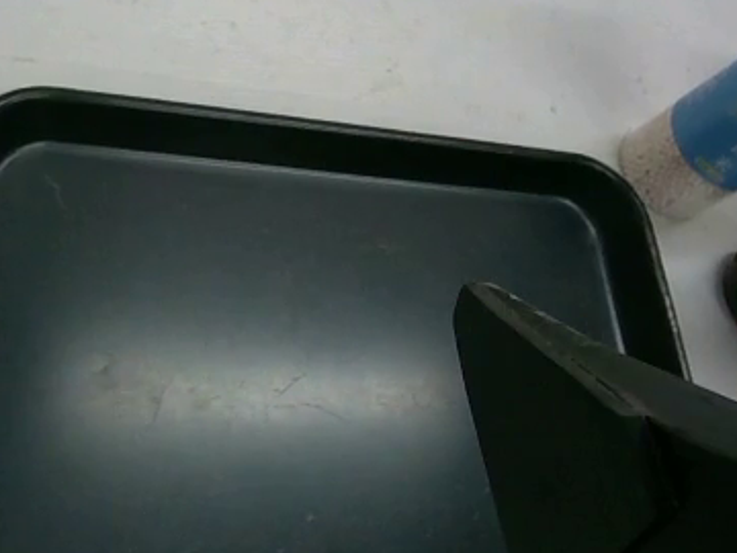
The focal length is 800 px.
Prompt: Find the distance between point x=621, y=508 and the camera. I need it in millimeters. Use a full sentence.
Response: From the lens, point x=621, y=508 is about 90 mm away.

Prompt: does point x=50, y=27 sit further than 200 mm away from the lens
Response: Yes.

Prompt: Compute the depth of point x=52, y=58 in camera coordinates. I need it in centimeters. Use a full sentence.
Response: Seen from the camera, point x=52, y=58 lies at a depth of 35.0 cm.

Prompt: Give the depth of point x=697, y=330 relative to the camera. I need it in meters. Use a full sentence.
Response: The depth of point x=697, y=330 is 0.456 m.

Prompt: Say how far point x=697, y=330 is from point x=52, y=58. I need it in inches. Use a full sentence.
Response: Measured in 3D, the distance from point x=697, y=330 to point x=52, y=58 is 14.2 in.

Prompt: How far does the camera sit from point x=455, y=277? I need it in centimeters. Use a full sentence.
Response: Seen from the camera, point x=455, y=277 lies at a depth of 40.2 cm.

